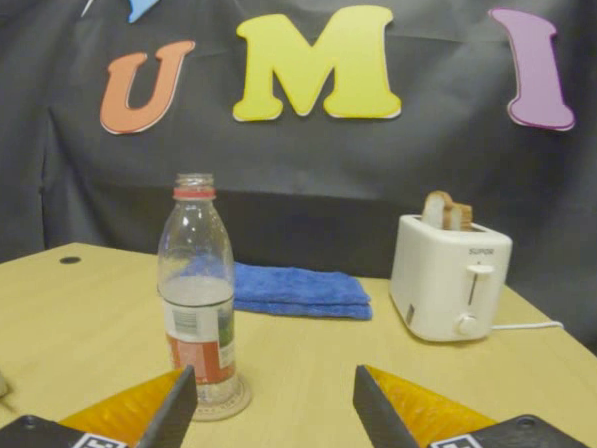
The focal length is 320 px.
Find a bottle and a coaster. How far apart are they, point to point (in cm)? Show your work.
Bottle: at (193, 268), depth: about 23.4 cm
Coaster: at (216, 411), depth: about 24.9 cm
Gap across the image: about 15.6 cm
Depth gap = 24.9 - 23.4 = 1.5 cm
Total distance = sqrt(gap across the image^2 + depth gap^2) = sqrt(15.6^2 + 1.5^2) = 15.7 cm
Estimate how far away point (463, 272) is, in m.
0.34
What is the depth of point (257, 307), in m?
0.50
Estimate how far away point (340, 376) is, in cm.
32.3
